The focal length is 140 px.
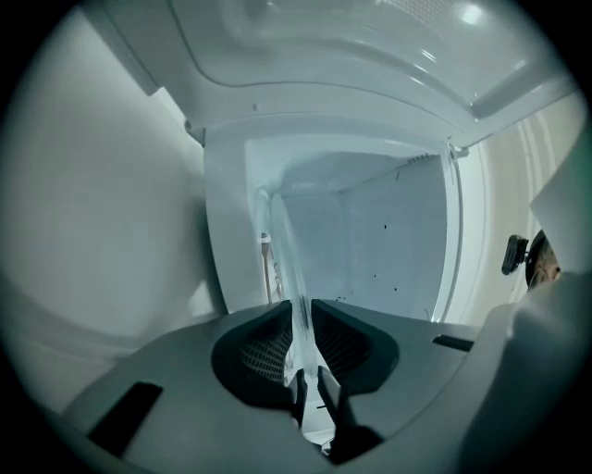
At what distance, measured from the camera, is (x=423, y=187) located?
4.75 inches

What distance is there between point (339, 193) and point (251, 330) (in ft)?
1.088

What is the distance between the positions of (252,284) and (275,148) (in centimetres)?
9.9

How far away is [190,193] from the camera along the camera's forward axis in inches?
3.32

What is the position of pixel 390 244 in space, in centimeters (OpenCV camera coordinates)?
(15.4, 1.6, 20.6)

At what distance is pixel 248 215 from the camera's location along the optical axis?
0.084 m

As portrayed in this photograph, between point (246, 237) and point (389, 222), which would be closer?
point (246, 237)

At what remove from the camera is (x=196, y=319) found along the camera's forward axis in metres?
0.073

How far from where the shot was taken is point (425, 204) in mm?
122

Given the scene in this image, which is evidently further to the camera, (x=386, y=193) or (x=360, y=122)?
(x=386, y=193)

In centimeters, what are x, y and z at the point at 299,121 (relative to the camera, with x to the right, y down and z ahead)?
(0.1, -6.7, 7.0)

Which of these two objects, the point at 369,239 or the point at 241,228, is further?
the point at 369,239

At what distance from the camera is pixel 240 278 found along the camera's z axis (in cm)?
9.0

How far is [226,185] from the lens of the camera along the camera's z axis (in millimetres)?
80

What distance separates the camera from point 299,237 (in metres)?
0.338

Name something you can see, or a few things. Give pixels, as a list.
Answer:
- clear glass turntable plate (285, 250)

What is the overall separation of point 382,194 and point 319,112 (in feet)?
0.617

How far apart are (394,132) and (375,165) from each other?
7.8 cm
